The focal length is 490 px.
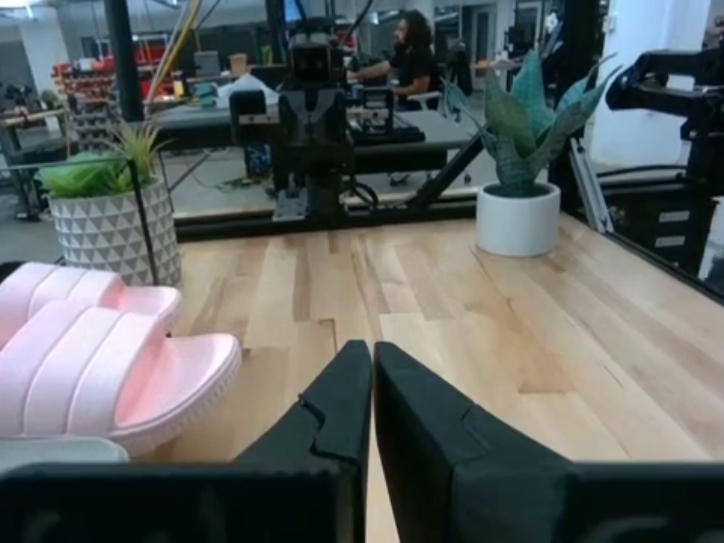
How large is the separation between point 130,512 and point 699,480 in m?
0.04

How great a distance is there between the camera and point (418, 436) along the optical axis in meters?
0.07

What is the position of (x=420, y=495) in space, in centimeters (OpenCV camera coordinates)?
(0.8, 3.2, 7.0)

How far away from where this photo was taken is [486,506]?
0.161 feet

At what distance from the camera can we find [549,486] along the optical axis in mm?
39

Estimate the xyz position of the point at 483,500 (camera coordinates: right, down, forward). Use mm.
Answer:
(12, 23, 50)

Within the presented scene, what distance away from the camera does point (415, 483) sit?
0.236ft

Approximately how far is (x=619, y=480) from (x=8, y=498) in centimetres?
4.4

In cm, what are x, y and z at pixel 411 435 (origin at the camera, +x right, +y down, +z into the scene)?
(0.7, 2.5, 7.4)

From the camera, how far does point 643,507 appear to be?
0.04 meters

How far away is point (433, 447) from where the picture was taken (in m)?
0.06

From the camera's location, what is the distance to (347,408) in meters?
0.07

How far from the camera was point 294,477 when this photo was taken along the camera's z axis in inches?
1.37

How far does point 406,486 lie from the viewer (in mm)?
76
